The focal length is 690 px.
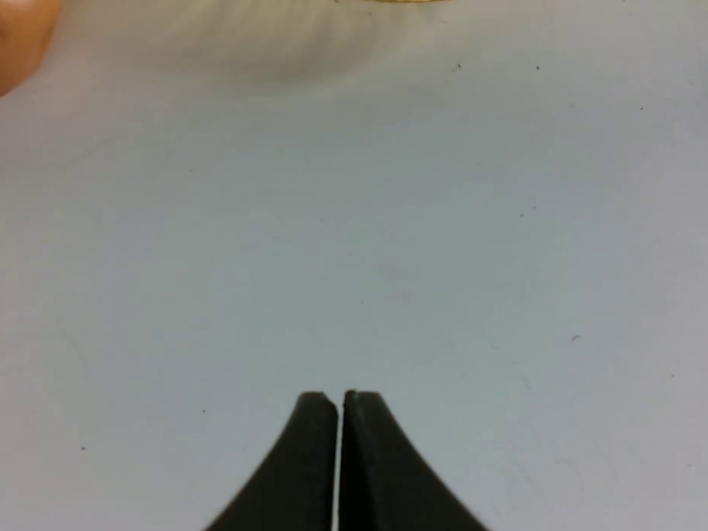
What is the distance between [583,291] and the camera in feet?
0.970

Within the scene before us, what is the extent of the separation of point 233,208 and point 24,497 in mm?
128

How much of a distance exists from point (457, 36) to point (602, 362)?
152 millimetres

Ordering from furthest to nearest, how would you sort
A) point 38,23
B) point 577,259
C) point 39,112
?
point 577,259, point 39,112, point 38,23

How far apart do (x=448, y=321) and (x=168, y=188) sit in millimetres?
123

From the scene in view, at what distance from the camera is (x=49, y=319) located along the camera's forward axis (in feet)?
0.810

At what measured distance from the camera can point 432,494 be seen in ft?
0.271

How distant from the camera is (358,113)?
28.6 centimetres

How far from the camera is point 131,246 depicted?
25.7 cm

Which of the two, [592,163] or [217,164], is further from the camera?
[592,163]

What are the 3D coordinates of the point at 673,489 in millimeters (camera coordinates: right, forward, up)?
(132, 291, -93)

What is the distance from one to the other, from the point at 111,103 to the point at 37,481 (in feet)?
0.466

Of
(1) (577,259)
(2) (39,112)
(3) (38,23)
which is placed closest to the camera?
(3) (38,23)

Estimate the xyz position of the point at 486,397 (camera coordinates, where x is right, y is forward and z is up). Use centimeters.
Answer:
(5.3, 27.9, -5.3)

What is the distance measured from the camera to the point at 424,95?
29.4 cm

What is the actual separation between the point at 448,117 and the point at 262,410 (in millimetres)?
144

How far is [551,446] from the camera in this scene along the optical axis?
0.282m

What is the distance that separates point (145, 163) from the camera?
26.3 cm

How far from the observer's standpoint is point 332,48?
0.288m

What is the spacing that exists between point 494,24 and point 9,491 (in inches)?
10.56

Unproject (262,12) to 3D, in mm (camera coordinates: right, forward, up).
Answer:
(-38, 283, 104)

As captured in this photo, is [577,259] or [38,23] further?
[577,259]

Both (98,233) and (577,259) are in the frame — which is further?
(577,259)
